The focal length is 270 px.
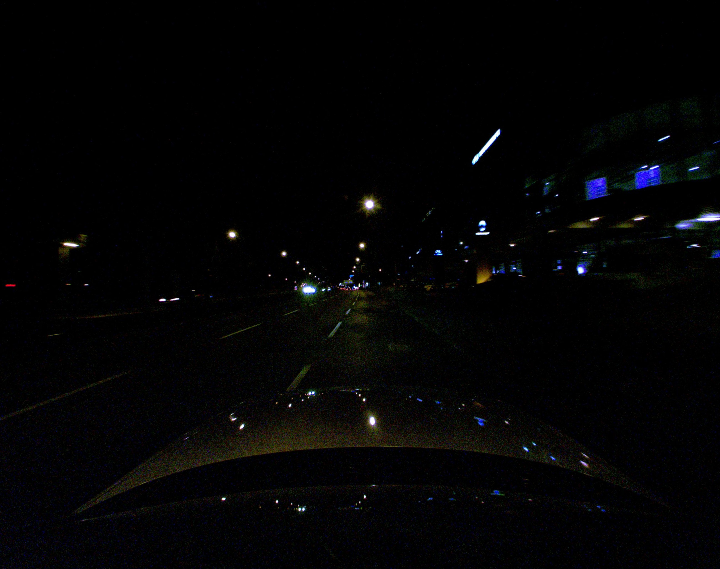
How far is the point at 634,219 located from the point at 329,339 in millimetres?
27197

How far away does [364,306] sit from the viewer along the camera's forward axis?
18151 mm

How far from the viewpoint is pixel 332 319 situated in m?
11.9

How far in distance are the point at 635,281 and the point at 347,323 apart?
1096cm

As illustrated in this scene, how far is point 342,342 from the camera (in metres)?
7.11

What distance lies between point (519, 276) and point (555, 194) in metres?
18.2

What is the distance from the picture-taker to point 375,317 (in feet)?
39.7

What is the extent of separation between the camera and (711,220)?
73.5ft

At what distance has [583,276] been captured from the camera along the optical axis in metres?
11.4

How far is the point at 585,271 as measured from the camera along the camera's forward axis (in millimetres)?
11739

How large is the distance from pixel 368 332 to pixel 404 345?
83.7 inches

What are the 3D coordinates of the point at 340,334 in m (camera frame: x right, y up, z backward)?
(-0.74, -1.56, -8.20)

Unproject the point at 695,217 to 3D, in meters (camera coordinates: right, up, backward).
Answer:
(26.31, 5.13, -21.45)

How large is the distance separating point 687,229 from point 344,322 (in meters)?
35.8

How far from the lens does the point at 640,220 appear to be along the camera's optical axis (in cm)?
2167

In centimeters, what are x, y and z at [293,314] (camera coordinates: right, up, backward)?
(-364, -162, -1378)

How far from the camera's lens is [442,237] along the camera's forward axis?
21.9 m
